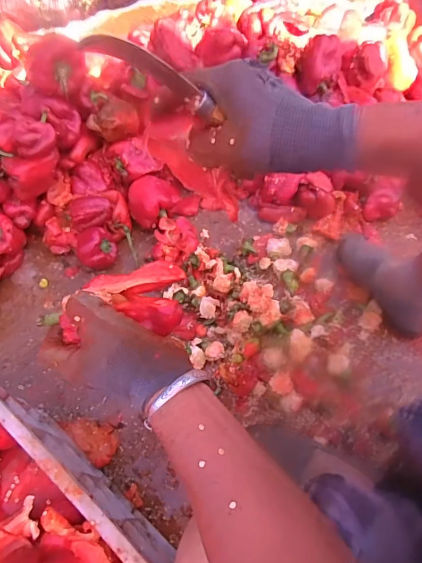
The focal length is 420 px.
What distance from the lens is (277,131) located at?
318 mm

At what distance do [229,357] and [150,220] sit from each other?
33.9cm

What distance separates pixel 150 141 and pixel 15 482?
1.287 ft

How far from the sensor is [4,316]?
849mm

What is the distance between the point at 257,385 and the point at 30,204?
57.8 cm

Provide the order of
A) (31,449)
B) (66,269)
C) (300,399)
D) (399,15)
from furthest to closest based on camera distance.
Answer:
(399,15) → (66,269) → (300,399) → (31,449)

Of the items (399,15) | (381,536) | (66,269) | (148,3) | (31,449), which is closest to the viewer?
(381,536)

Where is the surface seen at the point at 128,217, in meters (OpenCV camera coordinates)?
(-0.176, -0.131, 0.908)

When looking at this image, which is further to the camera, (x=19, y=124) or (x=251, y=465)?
(x=19, y=124)

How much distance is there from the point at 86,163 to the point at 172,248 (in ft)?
0.85

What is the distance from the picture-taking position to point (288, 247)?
2.889 ft

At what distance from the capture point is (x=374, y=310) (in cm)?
85.1

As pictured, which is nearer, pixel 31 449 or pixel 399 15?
pixel 31 449

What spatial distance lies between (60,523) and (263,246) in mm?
677

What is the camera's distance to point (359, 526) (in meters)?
0.31

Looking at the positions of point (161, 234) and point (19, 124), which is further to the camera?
point (161, 234)

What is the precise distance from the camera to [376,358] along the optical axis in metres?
0.79

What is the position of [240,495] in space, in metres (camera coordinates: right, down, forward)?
(0.019, 0.137, 0.251)

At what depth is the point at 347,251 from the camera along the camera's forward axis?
0.88m

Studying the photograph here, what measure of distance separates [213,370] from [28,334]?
0.38 m

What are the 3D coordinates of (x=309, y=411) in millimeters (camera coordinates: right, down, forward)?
(180, 240, 746)

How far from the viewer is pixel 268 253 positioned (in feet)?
2.90

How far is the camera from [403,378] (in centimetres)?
76.6
